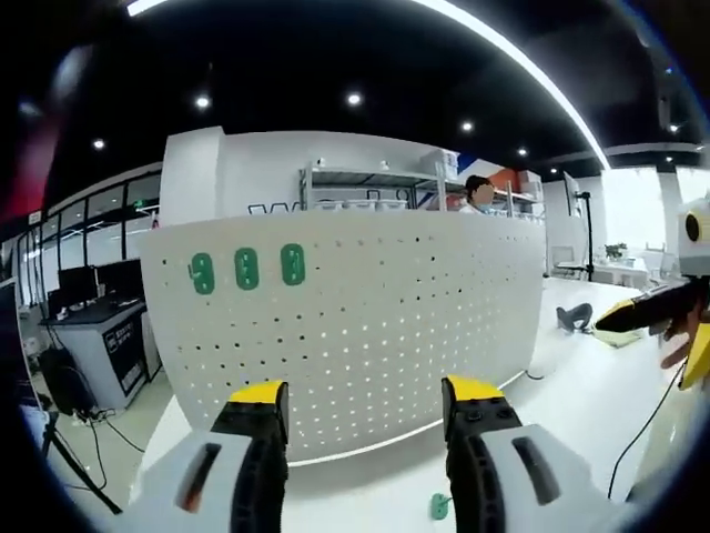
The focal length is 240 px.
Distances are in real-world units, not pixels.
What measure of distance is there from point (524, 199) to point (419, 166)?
7.141 feet

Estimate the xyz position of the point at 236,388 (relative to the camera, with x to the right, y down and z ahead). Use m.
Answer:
(-0.153, 0.143, 0.234)

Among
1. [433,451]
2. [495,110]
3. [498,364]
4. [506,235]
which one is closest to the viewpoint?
[433,451]

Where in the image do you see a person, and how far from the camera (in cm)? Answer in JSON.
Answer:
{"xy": [479, 194], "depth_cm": 161.9}

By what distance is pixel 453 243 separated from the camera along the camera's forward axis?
31.6 centimetres

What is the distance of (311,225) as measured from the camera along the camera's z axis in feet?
0.814

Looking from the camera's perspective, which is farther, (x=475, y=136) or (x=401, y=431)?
(x=475, y=136)

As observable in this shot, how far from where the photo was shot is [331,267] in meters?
0.260

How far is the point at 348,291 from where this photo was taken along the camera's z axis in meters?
0.270

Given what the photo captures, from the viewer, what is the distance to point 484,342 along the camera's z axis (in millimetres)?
367

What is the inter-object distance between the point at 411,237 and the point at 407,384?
0.214 metres

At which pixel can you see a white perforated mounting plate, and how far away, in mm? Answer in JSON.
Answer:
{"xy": [366, 322], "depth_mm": 282}

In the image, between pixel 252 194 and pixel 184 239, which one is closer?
pixel 184 239

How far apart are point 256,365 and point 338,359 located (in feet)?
0.332

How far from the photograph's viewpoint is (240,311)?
0.230 m

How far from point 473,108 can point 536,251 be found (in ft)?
10.572

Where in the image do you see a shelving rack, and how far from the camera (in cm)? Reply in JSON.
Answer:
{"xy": [377, 189], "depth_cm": 289.6}

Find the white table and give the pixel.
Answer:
(578, 389)

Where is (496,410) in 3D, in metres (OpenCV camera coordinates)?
(0.052, 0.053, 0.067)

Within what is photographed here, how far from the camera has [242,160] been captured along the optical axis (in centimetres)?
226.4

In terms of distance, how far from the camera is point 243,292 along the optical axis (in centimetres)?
23.0

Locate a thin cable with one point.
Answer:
(655,412)
